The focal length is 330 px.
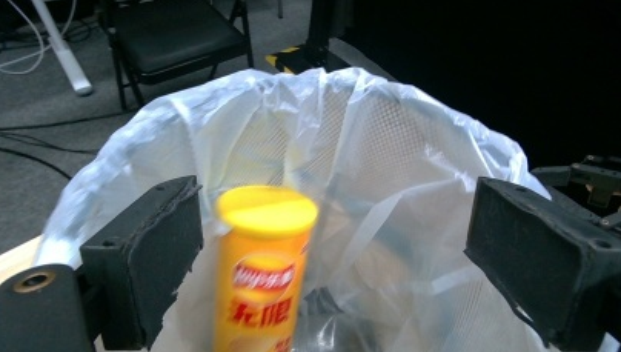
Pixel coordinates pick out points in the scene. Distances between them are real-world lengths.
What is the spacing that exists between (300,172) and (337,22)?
0.727 m

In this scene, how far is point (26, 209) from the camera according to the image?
1.106m

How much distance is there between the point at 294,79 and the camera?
0.722 feet

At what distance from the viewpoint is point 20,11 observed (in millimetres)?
1591

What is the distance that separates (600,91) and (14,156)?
67.32 inches

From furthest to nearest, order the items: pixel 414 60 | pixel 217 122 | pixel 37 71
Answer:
pixel 37 71 → pixel 414 60 → pixel 217 122

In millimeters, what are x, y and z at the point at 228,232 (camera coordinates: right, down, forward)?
(-51, 35, 205)

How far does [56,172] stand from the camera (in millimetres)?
1210

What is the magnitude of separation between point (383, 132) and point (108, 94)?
1645 mm

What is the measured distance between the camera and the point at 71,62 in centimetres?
155.1

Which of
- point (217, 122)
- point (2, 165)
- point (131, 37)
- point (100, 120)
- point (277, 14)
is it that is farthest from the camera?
point (277, 14)

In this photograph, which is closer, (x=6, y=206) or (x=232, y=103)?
(x=232, y=103)

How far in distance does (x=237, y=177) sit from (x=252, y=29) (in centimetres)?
181.3

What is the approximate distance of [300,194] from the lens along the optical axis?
0.240 m

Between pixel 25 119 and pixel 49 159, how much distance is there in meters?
0.280

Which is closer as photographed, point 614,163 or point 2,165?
point 614,163

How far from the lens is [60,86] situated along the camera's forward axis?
1.503 meters

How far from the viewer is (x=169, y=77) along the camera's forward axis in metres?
1.070

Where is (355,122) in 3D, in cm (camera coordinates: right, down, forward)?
(3.0, -3.6, 22.4)

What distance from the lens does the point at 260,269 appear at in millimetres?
208

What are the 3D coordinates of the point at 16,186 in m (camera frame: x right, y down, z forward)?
(-1.036, 0.038, 1.155)

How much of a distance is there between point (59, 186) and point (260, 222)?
1300 millimetres

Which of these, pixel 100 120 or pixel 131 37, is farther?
pixel 100 120
